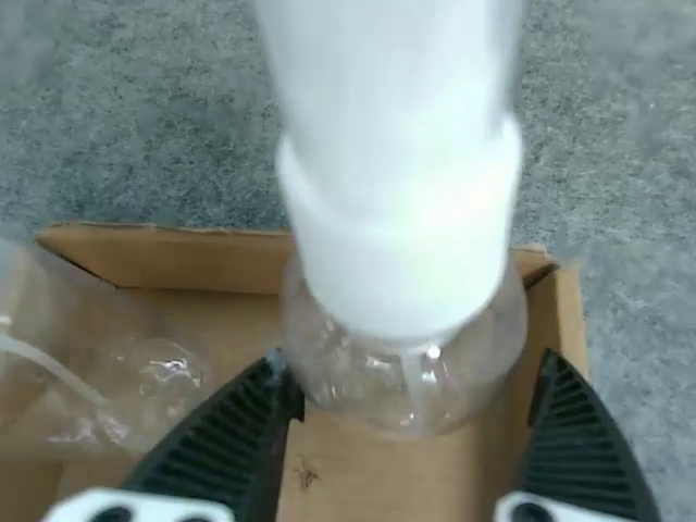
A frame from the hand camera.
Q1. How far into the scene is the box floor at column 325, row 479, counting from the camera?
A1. roughly 14.9 cm

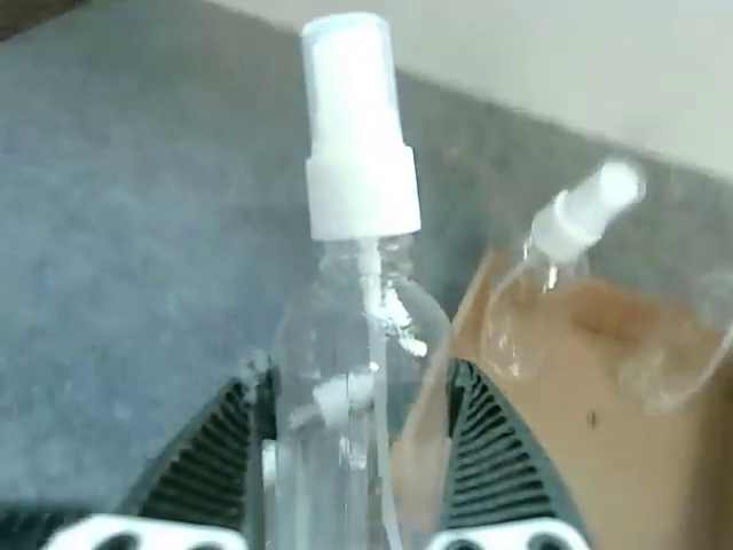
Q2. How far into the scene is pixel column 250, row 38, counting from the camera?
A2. roughly 49.5 cm

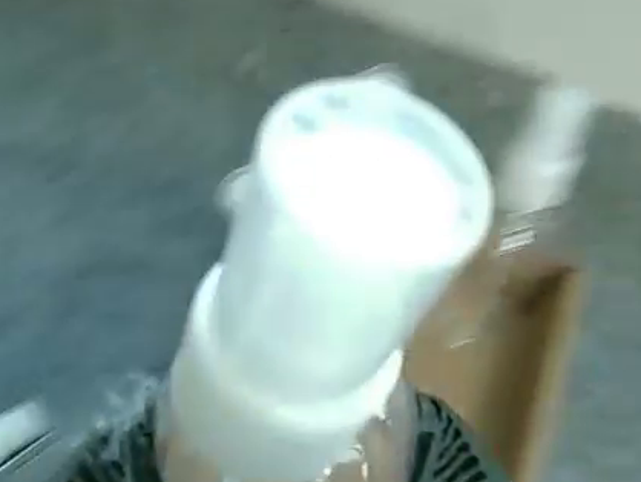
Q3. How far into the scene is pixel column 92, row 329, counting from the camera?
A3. roughly 34.2 cm

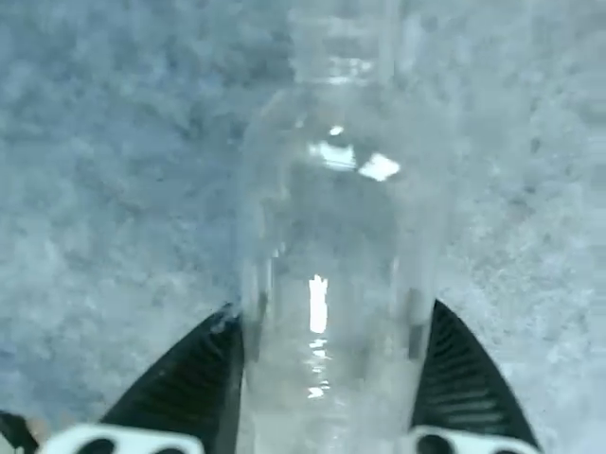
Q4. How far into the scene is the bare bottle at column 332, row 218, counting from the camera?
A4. roughly 10.2 cm

